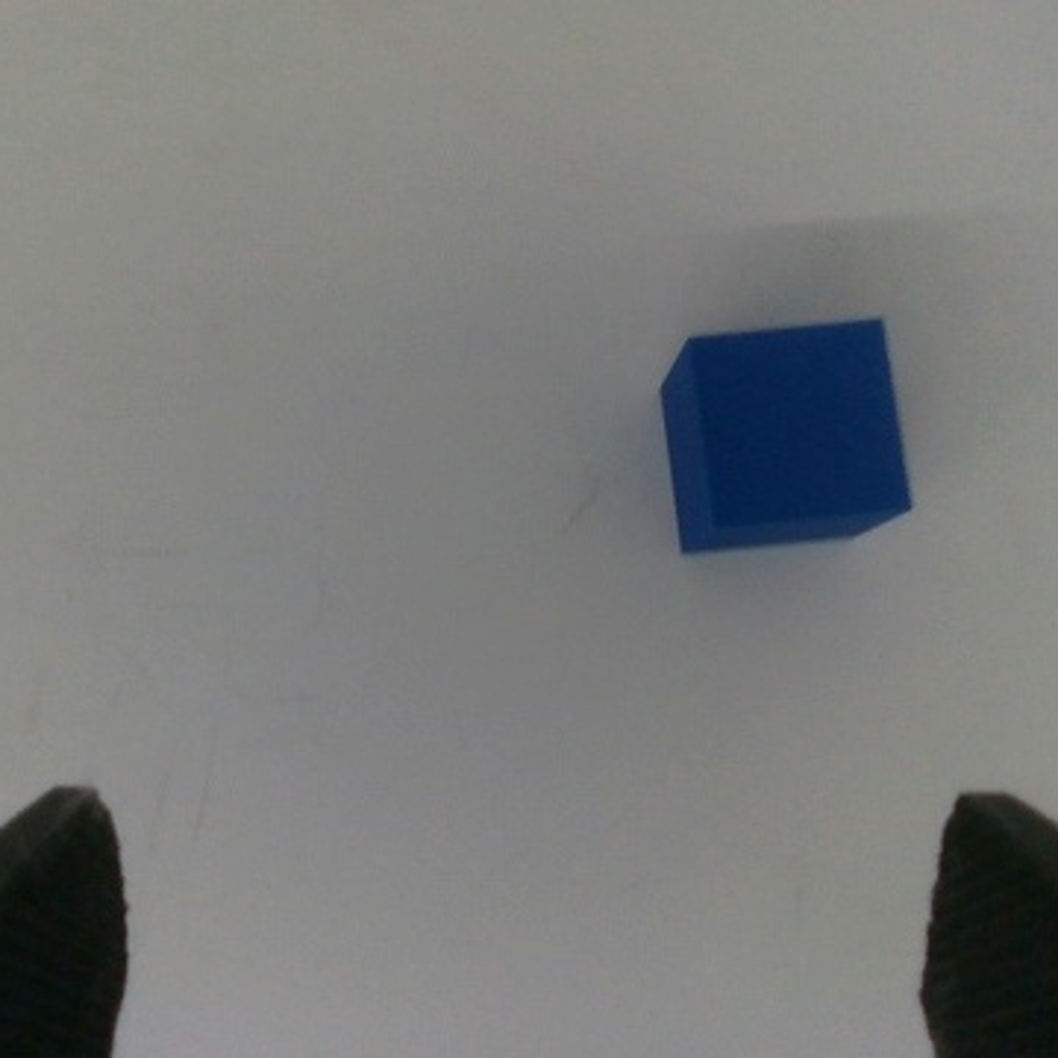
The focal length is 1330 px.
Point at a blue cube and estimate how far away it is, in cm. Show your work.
Location: (786, 433)
Endpoints: (669, 448), (900, 423)
Apparent span = sqrt((900 - 669)**2 + (448 - 423)**2) = 232 px
Actual span ~ 6.0 cm
Depth = focal length * actual span / apparent span = 1330 * 6.0 / 232 = 34.4 cm
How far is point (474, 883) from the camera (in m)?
0.361
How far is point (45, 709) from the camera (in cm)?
36.8
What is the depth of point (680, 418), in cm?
35.0
